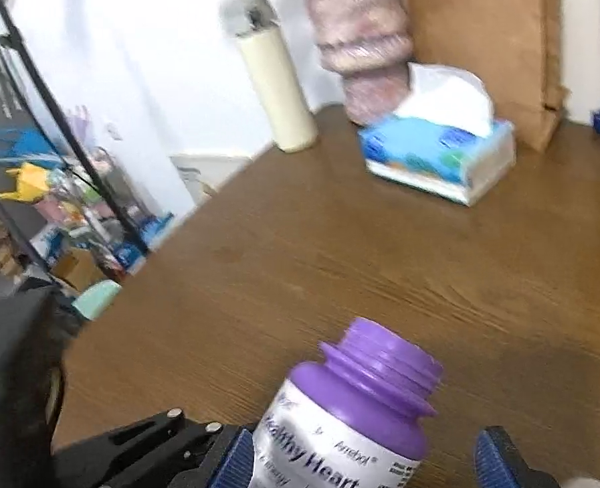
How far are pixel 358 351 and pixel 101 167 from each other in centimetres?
176.5

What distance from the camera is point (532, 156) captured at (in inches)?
16.26

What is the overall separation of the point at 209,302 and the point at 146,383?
0.335 feet

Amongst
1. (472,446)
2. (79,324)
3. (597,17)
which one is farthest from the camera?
(79,324)

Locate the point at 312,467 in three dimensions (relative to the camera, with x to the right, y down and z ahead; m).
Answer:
(0.003, 0.074, 0.123)

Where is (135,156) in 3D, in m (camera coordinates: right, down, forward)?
(-0.656, -0.363, 1.528)

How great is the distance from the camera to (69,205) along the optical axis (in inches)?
69.40

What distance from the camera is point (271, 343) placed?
33.4 cm

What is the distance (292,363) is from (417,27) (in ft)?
1.504

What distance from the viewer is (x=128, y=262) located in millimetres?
1663

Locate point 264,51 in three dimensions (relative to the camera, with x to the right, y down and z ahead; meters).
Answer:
(-0.055, -0.262, 0.517)

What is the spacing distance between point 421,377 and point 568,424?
148 millimetres

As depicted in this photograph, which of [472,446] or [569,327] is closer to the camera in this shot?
[472,446]

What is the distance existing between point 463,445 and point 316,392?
5.60 inches

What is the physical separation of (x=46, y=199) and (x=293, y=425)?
2361mm

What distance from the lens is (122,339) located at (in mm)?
418

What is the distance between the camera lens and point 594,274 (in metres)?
0.268

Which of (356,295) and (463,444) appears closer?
(463,444)

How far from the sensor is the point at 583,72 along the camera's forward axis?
15.98 inches

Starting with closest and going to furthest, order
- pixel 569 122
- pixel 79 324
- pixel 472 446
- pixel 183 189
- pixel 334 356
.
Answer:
pixel 334 356 < pixel 472 446 < pixel 569 122 < pixel 79 324 < pixel 183 189

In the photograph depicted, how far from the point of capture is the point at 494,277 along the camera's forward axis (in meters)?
0.304

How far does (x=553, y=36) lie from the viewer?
360 millimetres

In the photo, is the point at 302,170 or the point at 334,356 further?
the point at 302,170
